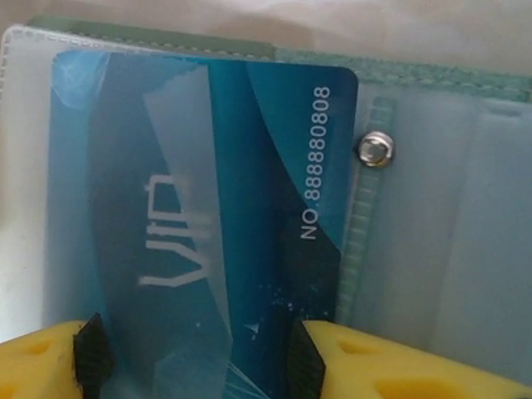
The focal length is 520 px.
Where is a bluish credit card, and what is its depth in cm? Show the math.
Pixel: (198, 172)
Edges: (49, 252), (338, 266)
Size in pixels = sqrt((338 - 49)^2 + (266 - 252)^2) = 289 px
Physical size ≈ 5.6 cm
Distance from the camera = focal length * physical size / size in pixels = 520 * 5.6 / 289 = 10.1 cm
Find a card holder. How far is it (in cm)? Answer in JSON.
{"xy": [484, 254], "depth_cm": 8.6}
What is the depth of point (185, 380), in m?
0.10
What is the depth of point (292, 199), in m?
0.09
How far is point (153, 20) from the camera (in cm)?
11.3
